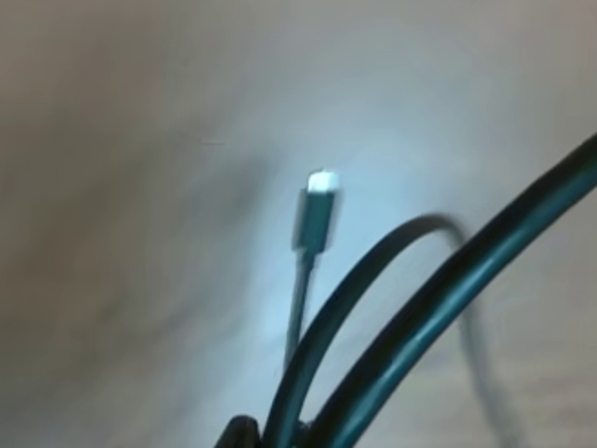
How far are the spot at (2, 13) and the spot at (133, 340) from each other? In meters, please. Round it. Just the number.
0.17
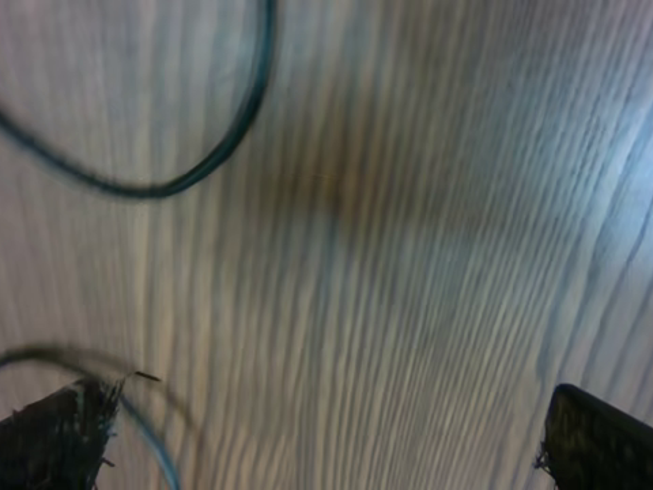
How far are the spot at (272, 370) and the spot at (378, 379) from each other? In meters, please. Round it. Just the number.
0.05
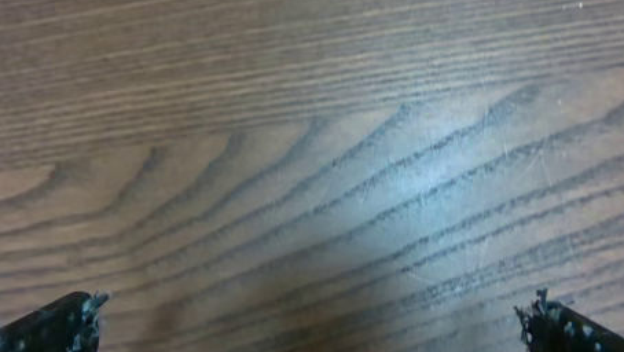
How far are the spot at (459, 87) and the spot at (150, 194) from each other? In meters, please. Round it. Just the number.
0.12
